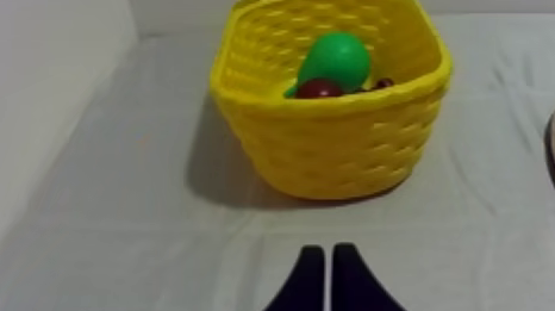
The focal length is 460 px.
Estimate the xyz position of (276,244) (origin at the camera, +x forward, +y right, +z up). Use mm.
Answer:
(353, -1, -69)

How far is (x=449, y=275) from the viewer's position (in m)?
0.300

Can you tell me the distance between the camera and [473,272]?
297 millimetres

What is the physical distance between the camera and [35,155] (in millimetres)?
467

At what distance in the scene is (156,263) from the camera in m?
0.358

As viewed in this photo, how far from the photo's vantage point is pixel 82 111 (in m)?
0.567

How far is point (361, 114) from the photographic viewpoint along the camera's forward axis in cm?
30.5

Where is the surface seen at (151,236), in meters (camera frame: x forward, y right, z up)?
(0.384, -0.109, -0.070)

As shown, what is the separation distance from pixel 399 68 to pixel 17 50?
41.0 cm

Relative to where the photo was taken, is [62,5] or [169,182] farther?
[62,5]

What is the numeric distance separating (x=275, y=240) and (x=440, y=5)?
0.463 m

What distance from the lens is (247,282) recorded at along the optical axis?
0.330 meters

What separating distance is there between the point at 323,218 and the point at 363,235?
0.121 ft

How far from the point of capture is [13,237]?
0.404m

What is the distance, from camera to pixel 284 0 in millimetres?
475

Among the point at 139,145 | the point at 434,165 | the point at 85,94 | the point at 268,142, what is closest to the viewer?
the point at 268,142

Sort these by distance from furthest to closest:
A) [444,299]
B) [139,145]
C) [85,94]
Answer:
[85,94] > [139,145] > [444,299]

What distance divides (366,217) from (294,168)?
7.0 centimetres

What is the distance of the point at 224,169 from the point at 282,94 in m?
0.116

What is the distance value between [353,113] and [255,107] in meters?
0.066

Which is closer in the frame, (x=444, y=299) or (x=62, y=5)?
(x=444, y=299)

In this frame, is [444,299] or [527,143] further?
[527,143]

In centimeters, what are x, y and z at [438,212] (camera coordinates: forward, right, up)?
(34.6, 12.7, -4.6)
